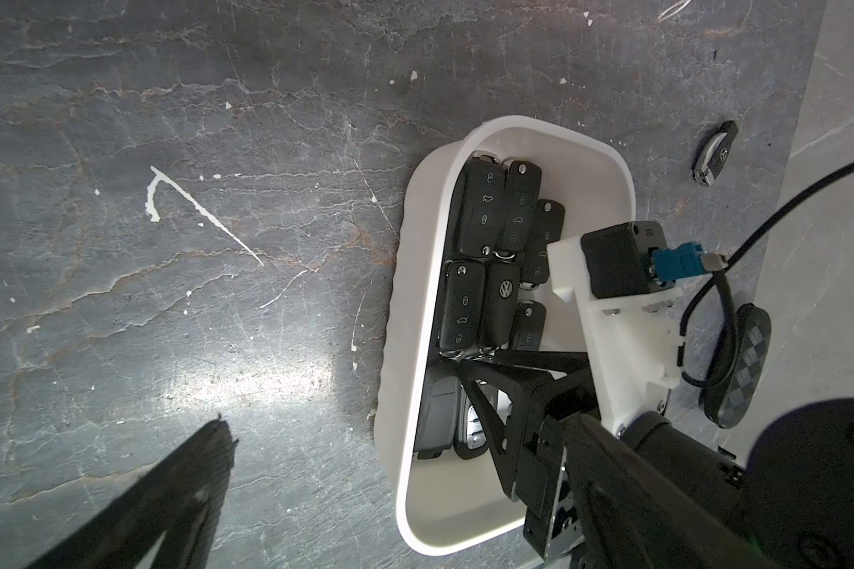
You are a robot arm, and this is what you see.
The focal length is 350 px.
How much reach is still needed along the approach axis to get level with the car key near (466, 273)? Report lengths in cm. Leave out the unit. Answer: 15
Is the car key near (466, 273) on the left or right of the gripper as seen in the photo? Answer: right
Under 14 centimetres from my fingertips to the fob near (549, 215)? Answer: no
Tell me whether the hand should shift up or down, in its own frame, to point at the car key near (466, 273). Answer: down
